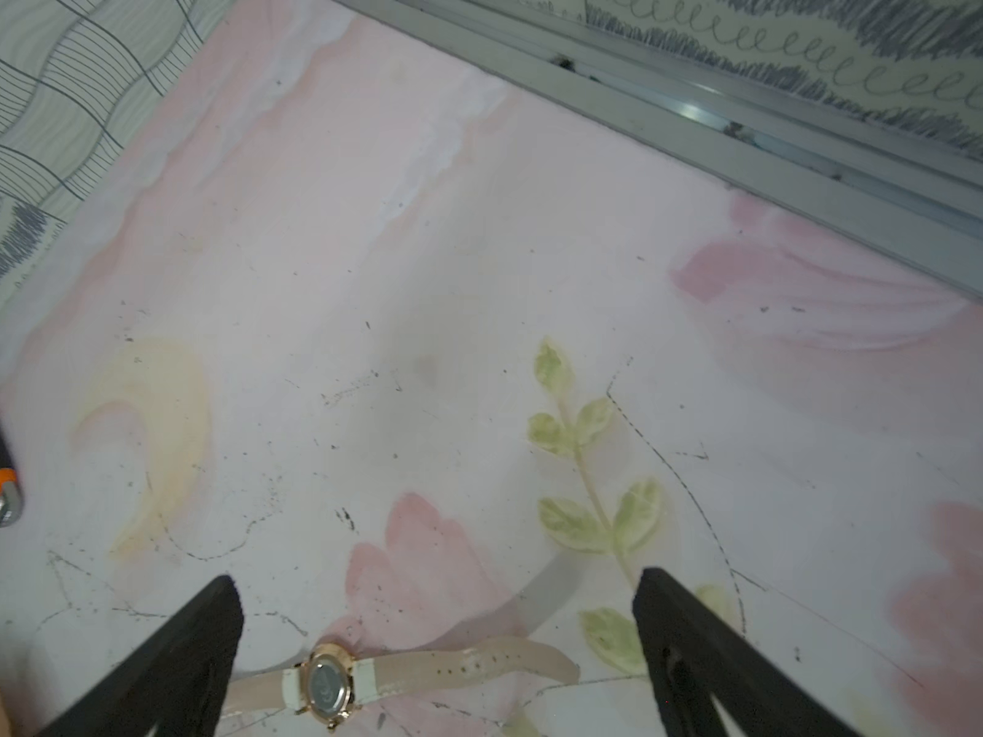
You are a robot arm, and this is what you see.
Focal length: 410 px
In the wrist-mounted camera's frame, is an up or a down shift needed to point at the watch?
down
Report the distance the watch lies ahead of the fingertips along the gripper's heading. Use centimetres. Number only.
5.3
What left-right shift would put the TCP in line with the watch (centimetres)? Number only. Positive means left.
5.2
